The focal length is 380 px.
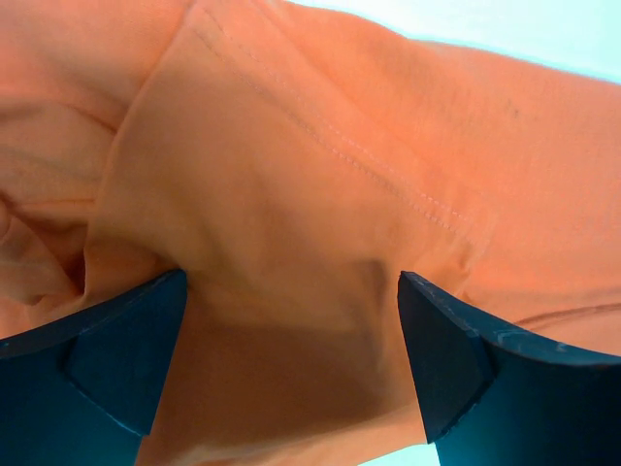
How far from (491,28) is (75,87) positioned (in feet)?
0.529

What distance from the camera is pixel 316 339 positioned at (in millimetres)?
160

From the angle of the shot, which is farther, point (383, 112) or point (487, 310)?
point (487, 310)

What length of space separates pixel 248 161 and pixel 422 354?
8.9 centimetres

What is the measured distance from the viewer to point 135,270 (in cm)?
13.5

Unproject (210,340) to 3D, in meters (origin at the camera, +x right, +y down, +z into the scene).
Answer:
(-0.037, 0.041, 0.150)

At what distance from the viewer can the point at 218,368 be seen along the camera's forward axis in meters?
0.150

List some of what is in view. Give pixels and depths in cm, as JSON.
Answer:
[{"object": "orange fabric", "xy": [291, 175], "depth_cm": 14.5}]

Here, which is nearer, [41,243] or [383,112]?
[41,243]

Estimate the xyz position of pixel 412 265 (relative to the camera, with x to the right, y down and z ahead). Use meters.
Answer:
(0.048, 0.012, 0.165)

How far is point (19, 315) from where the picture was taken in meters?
0.129

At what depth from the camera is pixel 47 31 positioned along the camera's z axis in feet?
0.373

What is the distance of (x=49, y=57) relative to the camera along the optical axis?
116 mm

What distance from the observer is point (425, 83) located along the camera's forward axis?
6.03 inches

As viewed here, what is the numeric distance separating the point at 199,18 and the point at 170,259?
0.271ft

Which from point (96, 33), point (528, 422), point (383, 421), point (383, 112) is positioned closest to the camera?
point (528, 422)

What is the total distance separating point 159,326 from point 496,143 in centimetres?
15.7

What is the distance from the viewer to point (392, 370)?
0.169 metres
